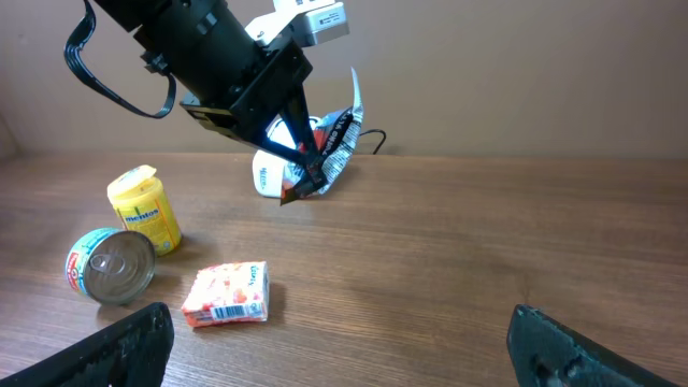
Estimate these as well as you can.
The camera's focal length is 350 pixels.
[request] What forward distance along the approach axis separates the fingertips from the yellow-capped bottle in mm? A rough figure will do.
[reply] 270 millimeters
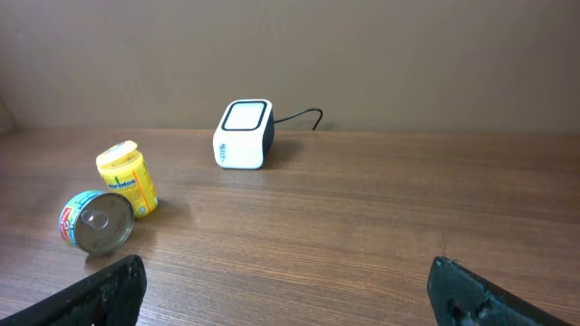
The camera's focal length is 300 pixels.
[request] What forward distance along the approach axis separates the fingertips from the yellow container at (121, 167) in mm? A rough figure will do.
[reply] 271 millimeters
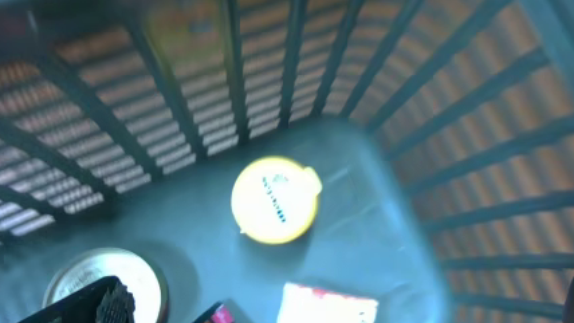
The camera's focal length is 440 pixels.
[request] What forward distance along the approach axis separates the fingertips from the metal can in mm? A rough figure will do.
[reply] 190 millimeters
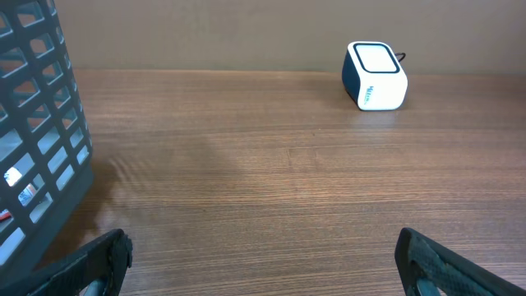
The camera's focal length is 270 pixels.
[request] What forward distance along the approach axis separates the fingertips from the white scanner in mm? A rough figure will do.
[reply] 405 millimeters
